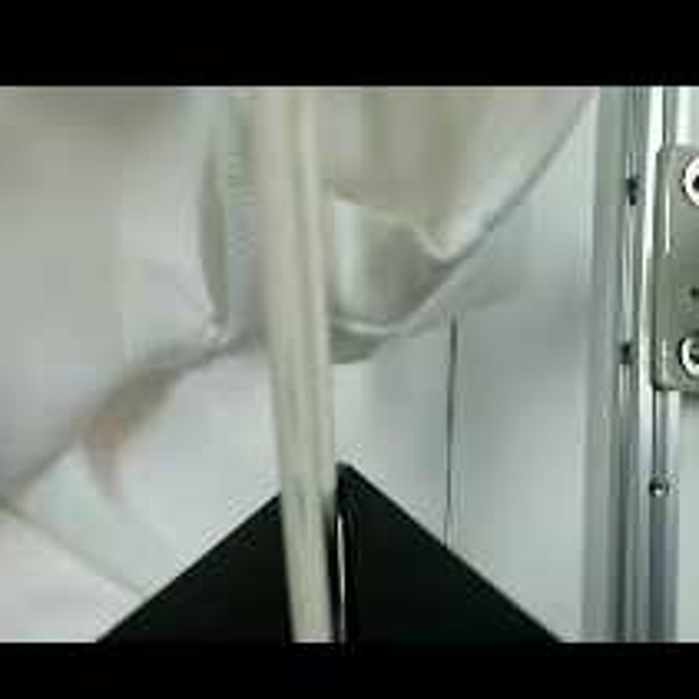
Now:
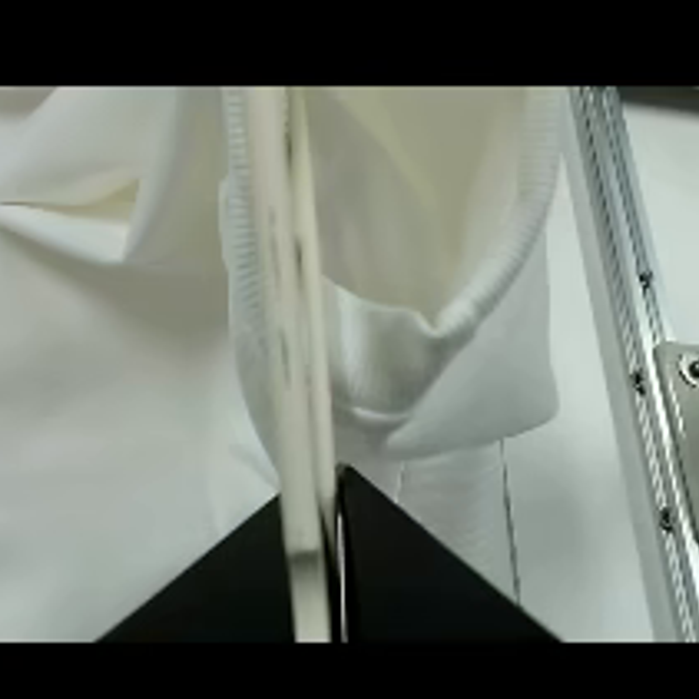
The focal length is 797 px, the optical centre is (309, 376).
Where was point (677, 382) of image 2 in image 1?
[675, 196]
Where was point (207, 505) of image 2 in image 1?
[112, 318]
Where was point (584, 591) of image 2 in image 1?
[521, 422]
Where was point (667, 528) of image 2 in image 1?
[625, 362]
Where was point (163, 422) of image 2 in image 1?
[65, 220]
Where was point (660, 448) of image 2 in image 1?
[638, 273]
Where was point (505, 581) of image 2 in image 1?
[437, 409]
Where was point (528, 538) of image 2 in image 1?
[470, 365]
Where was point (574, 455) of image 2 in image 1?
[540, 274]
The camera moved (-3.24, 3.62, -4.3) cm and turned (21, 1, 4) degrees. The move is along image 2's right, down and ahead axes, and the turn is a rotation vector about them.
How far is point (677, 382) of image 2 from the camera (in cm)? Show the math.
Match in image 1: (675, 196)
Lens distortion: small
Corrected for the turn = (675, 196) rotated by (-21, -1, -4) degrees = (648, 468)
Disparity in y = 468 - 382 = 86 px
Pixels from centre = 468 - 376 = 92 px
Depth = (focal length × move down - pixels from centre × move ahead) / disparity = (797 × 3.62 - 92 × (-4.3)) / 86 = (2885.14 - (-395.6)) / 86 = 3280.74 / 86 = 38.1 cm
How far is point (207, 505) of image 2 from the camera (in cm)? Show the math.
Match in image 1: (112, 318)
Lens distortion: small
Corrected for the turn = (112, 318) rotated by (-21, -1, -4) degrees = (95, 633)
Disparity in y = 633 - 505 = 128 px
Pixels from centre = 633 - 376 = 257 px
Depth = (focal length × move down - pixels from centre × move ahead) / disparity = (797 × 3.62 - 257 × (-4.3)) / 128 = (2885.14 - (-1105.1)) / 128 = 3990.24 / 128 = 31.2 cm
